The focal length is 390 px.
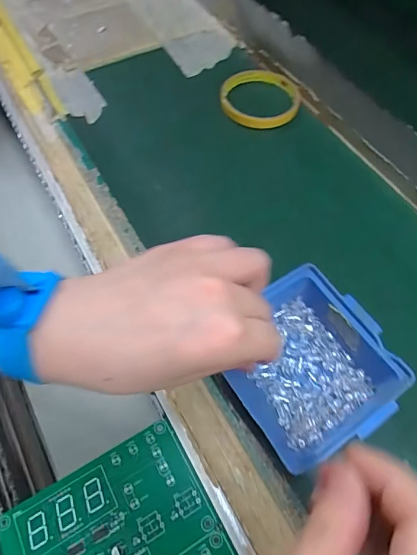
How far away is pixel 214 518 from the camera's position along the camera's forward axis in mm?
250

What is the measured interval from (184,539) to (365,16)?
2.099m

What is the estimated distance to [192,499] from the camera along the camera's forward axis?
10.05 inches

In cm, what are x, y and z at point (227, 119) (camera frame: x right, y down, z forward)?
(2.0, -16.8, 41.4)

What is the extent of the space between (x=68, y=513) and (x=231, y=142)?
35.4cm

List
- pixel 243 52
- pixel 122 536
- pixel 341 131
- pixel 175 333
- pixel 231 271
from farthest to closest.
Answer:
pixel 243 52
pixel 341 131
pixel 122 536
pixel 231 271
pixel 175 333

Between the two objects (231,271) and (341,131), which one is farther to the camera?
(341,131)

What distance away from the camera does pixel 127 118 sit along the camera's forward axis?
1.367 ft

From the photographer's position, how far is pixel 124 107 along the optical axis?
422 mm

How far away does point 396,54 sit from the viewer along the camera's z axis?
176.2 cm

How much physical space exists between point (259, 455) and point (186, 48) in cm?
45.4

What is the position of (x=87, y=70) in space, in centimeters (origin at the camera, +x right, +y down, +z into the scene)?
(-14.0, -24.1, 45.2)

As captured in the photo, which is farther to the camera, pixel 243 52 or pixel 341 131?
pixel 243 52

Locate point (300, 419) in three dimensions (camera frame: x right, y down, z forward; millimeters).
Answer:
(62, 96, 262)

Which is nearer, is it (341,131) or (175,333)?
(175,333)

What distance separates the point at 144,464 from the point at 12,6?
2.004ft

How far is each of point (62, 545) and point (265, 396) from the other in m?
0.159

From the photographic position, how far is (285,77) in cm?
42.8

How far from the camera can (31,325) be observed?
0.173m

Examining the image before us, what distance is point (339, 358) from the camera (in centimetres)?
28.2

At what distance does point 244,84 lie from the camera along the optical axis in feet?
1.434

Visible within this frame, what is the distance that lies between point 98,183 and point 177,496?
0.270m

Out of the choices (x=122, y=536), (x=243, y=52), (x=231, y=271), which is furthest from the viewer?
(x=243, y=52)
